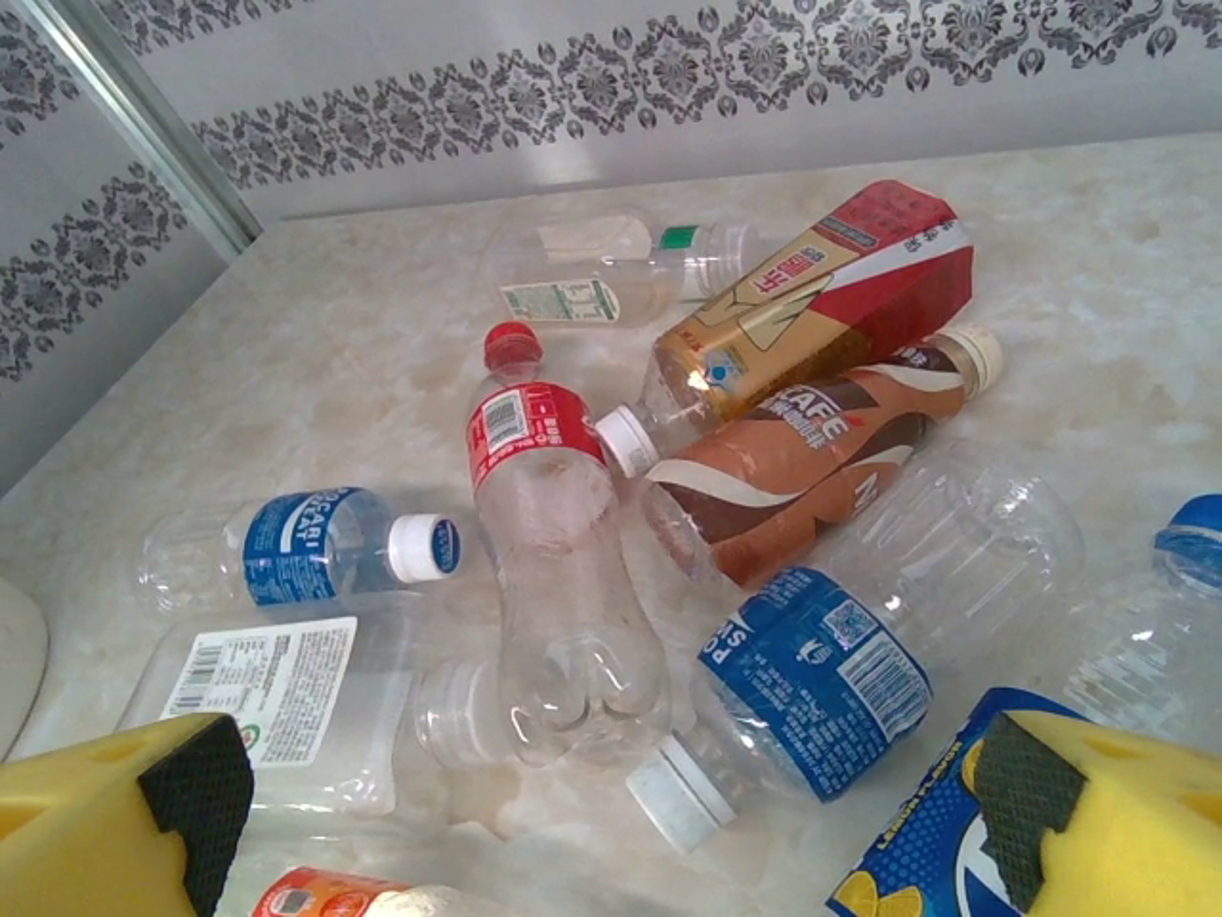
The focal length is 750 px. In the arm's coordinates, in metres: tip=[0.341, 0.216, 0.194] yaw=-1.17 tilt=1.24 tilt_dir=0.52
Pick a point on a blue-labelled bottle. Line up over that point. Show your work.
Blue-labelled bottle: at (802, 677)
Spot straight below the gripper: below the image
Error right in the image ≈ 0.016 m
Error up in the image ≈ 0.067 m
Image right, in the arm's axes = (cos(yaw), sin(yaw)) = (cos(-1.17), sin(-1.17)) = (0.390, -0.921)
Image up, in the arm's axes = (-sin(yaw), cos(yaw)) = (0.921, 0.390)
Move = error right · image right + error up · image up = 0.016 · (0.390, -0.921) + 0.067 · (0.921, 0.390) = (0.068, 0.011) m
New position = tip + move = (0.341, 0.216) + (0.068, 0.011) = (0.409, 0.227) m
Distance to move = √(0.068² + 0.011²) = 0.069 m
Lined up before the move (within 0.02 m)? 0.069 ≥ 0.02, so no
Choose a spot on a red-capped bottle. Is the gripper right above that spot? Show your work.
Red-capped bottle: at (545, 554)
Spot straight below the gripper: below the image
Error right in the image ≈ -0.073 m
Error up in the image ≈ 0.141 m
Image right, in the arm's axes = (cos(yaw), sin(yaw)) = (cos(-1.17), sin(-1.17)) = (0.390, -0.921)
Image up, in the arm's axes = (-sin(yaw), cos(yaw)) = (0.921, 0.390)
Move = error right · image right + error up · image up = -0.073 · (0.390, -0.921) + 0.141 · (0.921, 0.390) = (0.101, 0.122) m
New position = tip + move = (0.341, 0.216) + (0.101, 0.122) = (0.442, 0.338) m
Distance to move = √(0.101² + 0.122²) = 0.158 m
Lined up (within 0.02 m)? 0.158 ≥ 0.02, so no
